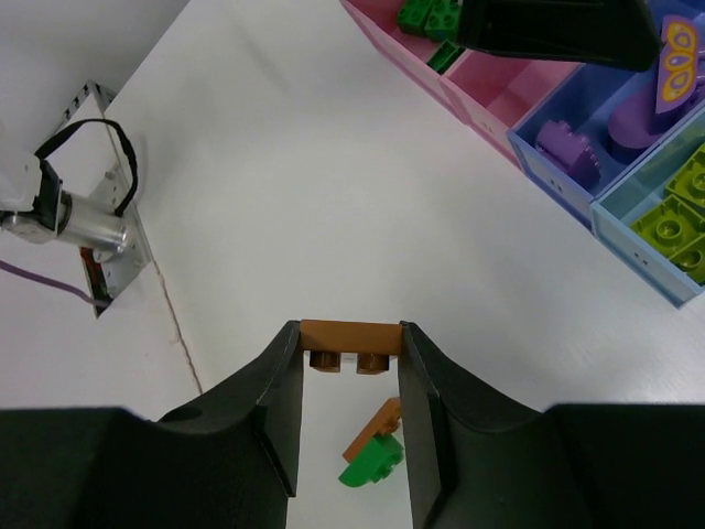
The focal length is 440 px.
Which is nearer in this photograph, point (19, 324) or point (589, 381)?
point (589, 381)

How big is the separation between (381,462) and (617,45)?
304 millimetres

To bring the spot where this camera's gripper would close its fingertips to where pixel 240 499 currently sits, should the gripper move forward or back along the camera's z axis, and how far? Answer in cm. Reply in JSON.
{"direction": "back", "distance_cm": 8.6}

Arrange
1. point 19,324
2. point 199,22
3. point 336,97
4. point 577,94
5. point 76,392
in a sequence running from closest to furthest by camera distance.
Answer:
1. point 577,94
2. point 336,97
3. point 76,392
4. point 199,22
5. point 19,324

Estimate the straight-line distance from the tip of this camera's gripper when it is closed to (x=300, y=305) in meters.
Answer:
0.30

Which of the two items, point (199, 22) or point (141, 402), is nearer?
point (141, 402)

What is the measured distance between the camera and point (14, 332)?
0.71 metres

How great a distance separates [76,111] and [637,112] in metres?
0.84

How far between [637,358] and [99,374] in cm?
61.3

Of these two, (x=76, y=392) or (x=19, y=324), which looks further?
(x=19, y=324)

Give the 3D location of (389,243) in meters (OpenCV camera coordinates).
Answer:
(0.027, -0.025, 0.404)

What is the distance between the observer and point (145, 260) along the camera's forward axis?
57.5 centimetres

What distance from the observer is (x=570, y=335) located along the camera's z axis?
12.39 inches

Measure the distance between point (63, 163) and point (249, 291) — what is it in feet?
1.69

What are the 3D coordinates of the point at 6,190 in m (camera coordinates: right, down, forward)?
(-0.373, -0.084, 0.451)

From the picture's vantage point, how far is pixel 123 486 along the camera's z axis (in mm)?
37

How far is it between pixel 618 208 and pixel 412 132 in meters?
0.20

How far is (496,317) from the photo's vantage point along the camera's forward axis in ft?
1.12

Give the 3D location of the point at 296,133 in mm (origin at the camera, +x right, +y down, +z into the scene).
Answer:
(-72, -155, 492)

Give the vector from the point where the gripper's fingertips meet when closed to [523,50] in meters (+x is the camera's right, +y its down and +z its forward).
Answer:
(0.078, -0.123, 0.048)

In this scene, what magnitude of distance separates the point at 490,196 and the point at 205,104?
42.7 cm

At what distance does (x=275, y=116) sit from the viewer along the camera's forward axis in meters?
0.52

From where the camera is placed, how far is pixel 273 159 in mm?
502

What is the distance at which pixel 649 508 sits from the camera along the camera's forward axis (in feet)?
0.10

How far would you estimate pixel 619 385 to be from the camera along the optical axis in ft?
0.96

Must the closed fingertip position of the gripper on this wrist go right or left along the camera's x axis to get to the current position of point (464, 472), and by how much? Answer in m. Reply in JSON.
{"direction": "right", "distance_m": 0.018}

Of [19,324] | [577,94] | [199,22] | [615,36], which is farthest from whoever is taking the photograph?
[19,324]
